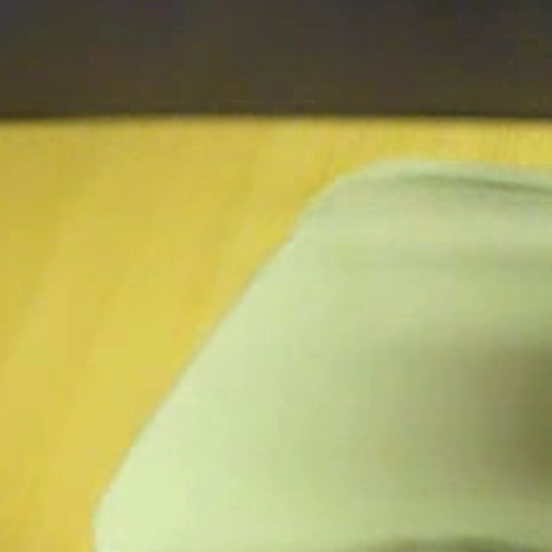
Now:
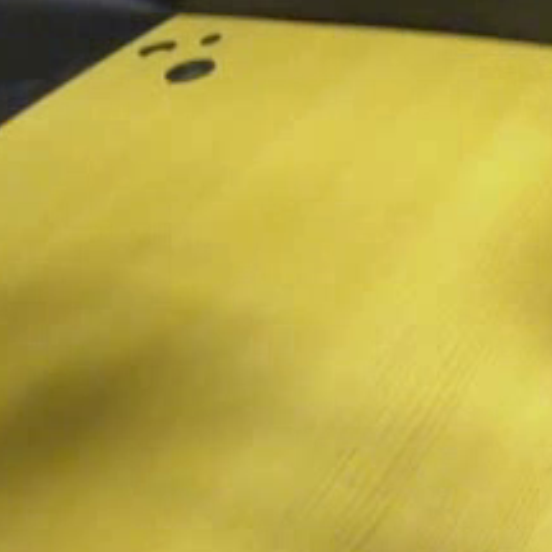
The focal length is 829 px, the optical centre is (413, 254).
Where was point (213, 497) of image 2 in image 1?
out of view
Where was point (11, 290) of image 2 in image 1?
out of view
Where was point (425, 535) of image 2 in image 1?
out of view
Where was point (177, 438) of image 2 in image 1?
out of view
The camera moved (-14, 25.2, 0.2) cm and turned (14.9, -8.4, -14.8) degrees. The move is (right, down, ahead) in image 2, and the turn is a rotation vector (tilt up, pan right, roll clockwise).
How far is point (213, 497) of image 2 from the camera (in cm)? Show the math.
Same point in image 1: out of view, so can't triangulate
Depth by eye ~ 36.5 cm
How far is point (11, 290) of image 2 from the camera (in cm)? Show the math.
Same point in image 1: out of view, so can't triangulate
Depth by eye ~ 52.1 cm
